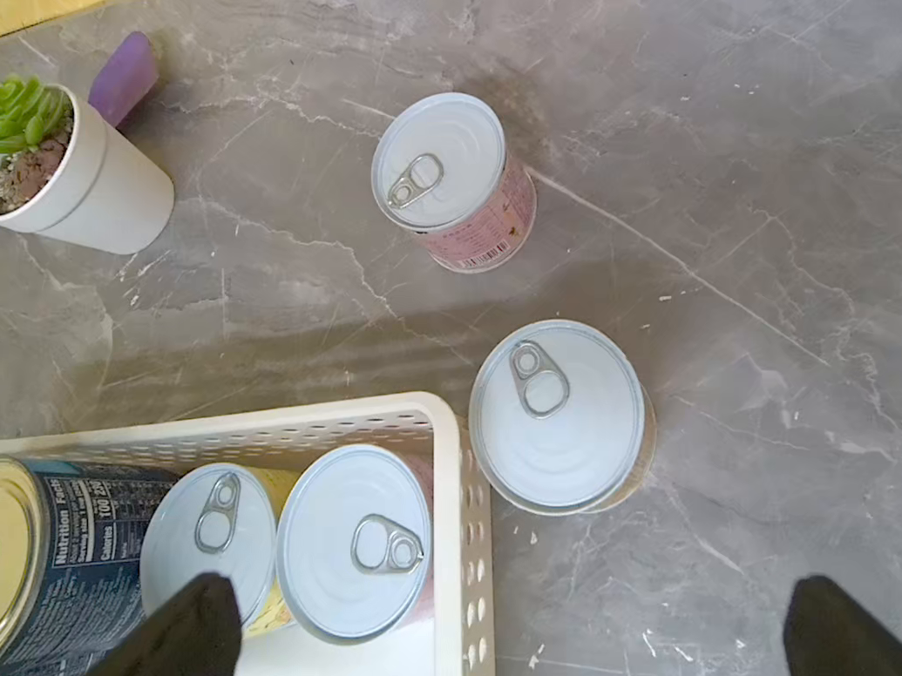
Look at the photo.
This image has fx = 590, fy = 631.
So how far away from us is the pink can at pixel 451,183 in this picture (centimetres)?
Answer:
30.5
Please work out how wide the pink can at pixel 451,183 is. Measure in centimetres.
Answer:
7.0
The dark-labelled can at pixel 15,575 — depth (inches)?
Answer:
9.7
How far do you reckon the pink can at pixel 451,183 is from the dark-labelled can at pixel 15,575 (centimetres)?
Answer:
24.8
